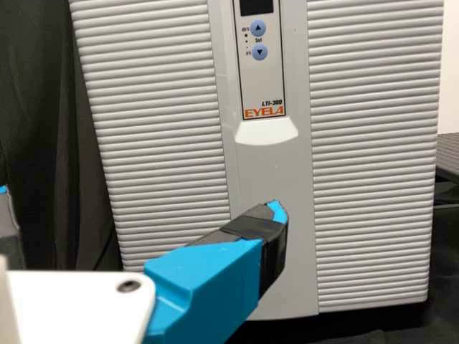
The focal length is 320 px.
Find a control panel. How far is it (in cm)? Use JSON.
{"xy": [261, 86], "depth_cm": 29.6}
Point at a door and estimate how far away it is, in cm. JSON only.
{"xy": [373, 165], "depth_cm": 30.8}
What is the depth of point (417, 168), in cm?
30.9
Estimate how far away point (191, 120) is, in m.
0.304
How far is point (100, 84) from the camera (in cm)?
29.9
